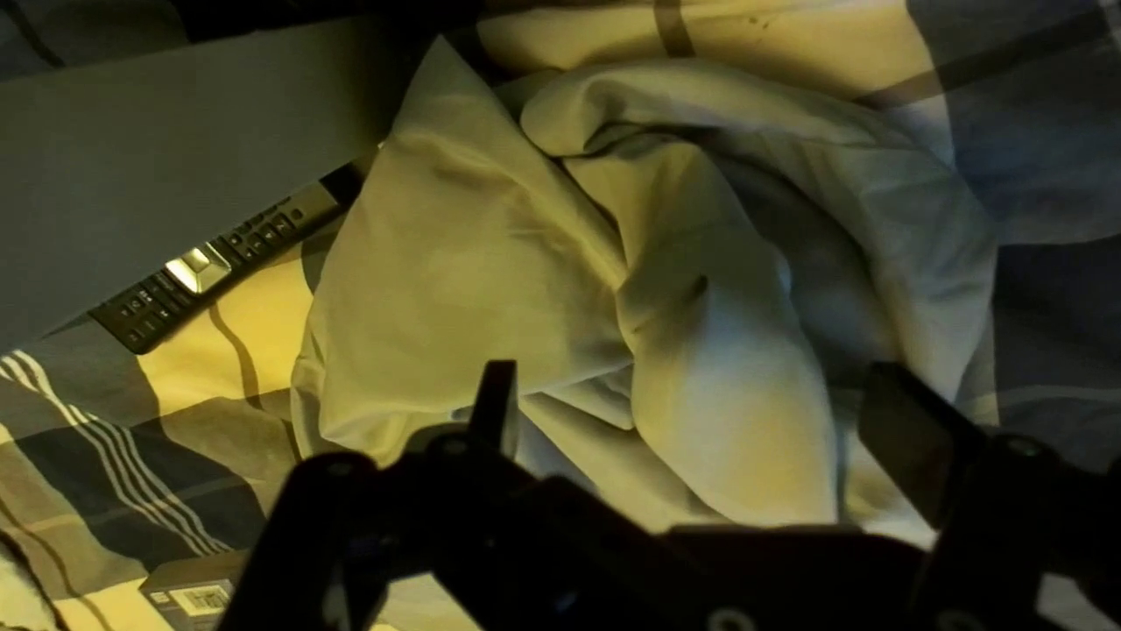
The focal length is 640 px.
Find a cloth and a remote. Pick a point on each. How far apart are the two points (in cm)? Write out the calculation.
Cloth: pixel (687, 237), depth ≈ 20.5 cm
Remote: pixel (153, 308), depth ≈ 36.2 cm
Offset in the image plane ≈ 27.2 cm
Depth offset = 36.2 - 20.5 = 15.7 cm
Total distance = √(offset in the image plane² + depth offset²) = √(27.2² + 15.7²) = 31.4 cm
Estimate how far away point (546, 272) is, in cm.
23.1
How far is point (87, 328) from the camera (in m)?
0.390
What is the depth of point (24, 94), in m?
0.136
